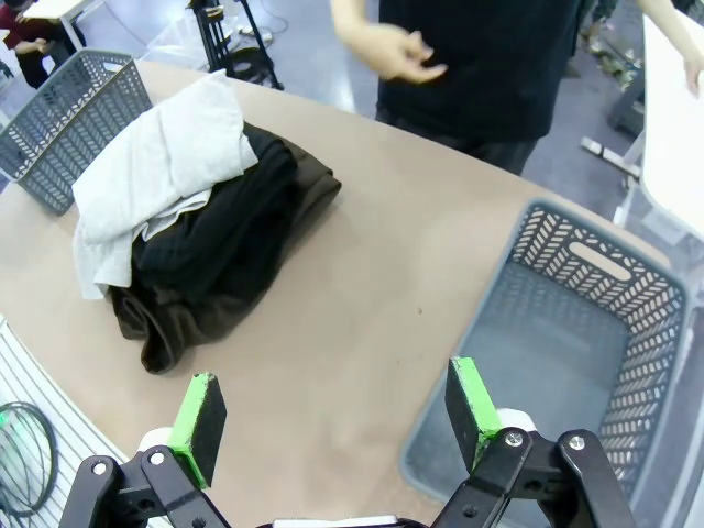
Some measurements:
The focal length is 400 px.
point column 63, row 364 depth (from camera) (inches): 18.1
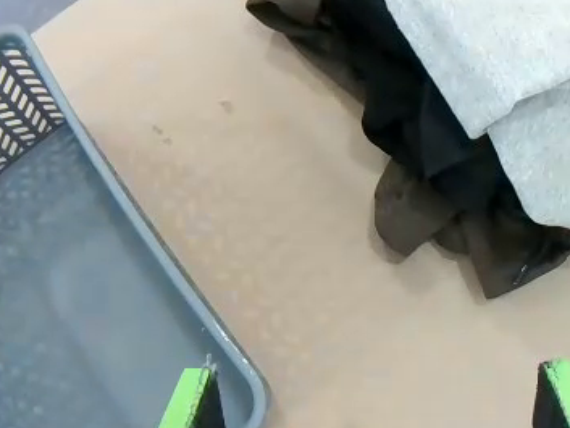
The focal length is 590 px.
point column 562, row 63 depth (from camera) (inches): 10.6
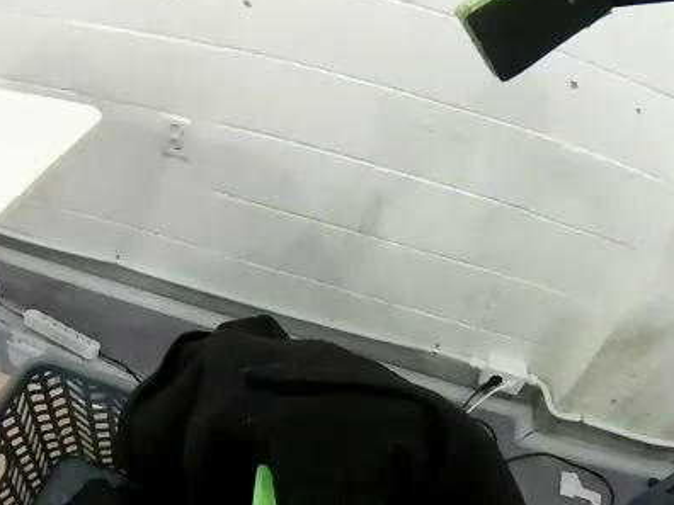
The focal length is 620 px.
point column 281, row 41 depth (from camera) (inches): 51.3
